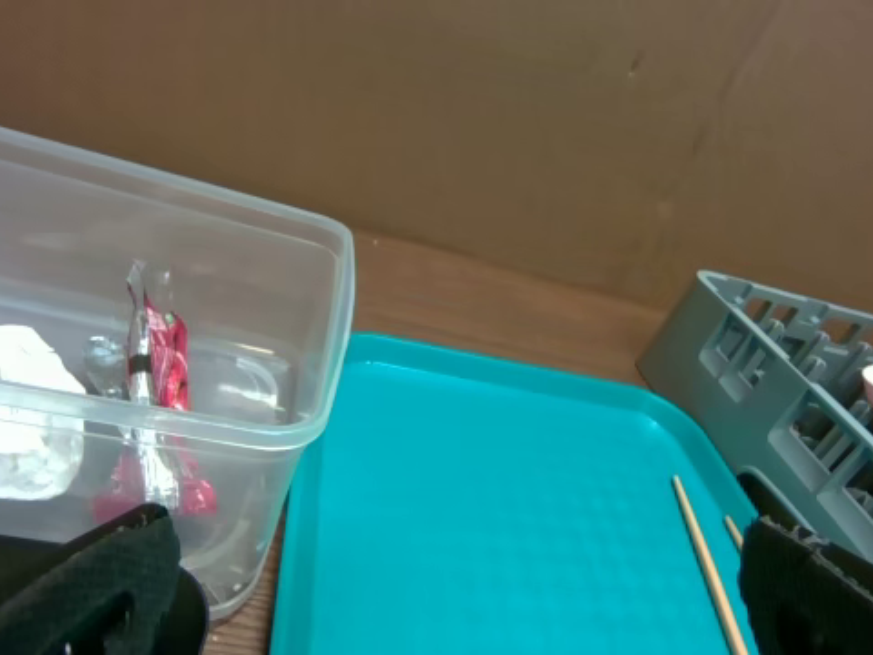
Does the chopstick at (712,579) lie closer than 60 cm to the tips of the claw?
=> Yep.
